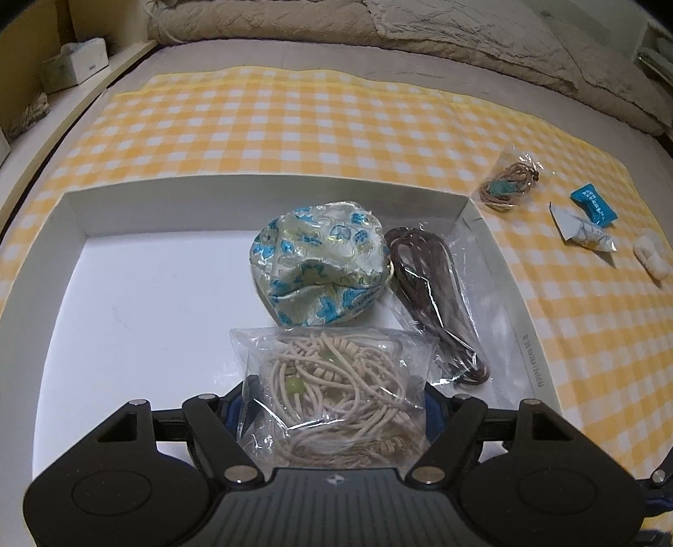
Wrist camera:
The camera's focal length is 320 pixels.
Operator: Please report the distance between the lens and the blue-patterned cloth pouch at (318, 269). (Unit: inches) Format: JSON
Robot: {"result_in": 6.4}
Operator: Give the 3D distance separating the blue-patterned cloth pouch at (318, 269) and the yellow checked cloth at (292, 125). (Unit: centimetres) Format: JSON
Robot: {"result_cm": 25.0}
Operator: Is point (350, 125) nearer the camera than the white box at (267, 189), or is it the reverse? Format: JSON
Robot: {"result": "white box at (267, 189)"}
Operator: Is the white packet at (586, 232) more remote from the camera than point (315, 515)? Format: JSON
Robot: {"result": true}
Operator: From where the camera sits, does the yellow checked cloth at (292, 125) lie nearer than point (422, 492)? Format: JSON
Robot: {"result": false}
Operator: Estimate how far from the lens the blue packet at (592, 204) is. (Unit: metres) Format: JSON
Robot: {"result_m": 0.324}
